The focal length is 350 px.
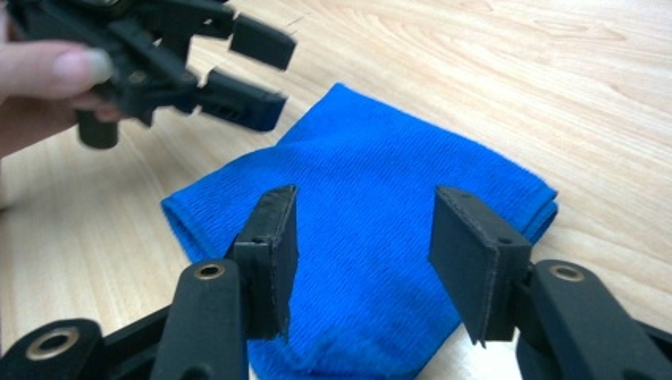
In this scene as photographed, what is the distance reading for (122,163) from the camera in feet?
0.909

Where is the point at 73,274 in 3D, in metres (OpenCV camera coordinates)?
(-0.164, 0.054, 0.215)

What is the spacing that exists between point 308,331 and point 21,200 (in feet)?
0.943

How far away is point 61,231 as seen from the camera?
24.3 cm

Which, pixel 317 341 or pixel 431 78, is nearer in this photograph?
pixel 317 341

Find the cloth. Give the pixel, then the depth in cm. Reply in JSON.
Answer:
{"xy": [381, 222], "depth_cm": 16.8}

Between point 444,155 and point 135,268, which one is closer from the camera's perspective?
point 444,155

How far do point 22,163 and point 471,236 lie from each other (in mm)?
398

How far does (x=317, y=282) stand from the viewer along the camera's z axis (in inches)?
6.08

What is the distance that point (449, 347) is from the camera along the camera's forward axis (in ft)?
0.458

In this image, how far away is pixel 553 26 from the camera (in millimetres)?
257

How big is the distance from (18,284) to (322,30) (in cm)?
31.3

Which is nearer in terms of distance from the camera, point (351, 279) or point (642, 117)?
point (351, 279)

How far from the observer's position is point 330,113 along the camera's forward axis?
0.698 feet

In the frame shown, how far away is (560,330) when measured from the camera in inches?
2.12

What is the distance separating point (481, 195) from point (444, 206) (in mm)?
71

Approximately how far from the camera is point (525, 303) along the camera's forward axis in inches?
2.67

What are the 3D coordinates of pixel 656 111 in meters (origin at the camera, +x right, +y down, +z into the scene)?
(0.176, -0.043, 0.188)
